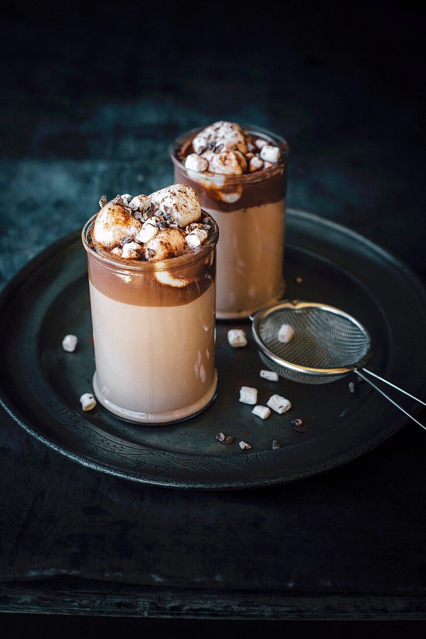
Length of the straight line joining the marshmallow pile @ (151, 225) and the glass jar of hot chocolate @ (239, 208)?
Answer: ~117 mm
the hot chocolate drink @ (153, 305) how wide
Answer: ~69 mm
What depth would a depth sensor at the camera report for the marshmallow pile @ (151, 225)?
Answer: ~569 mm
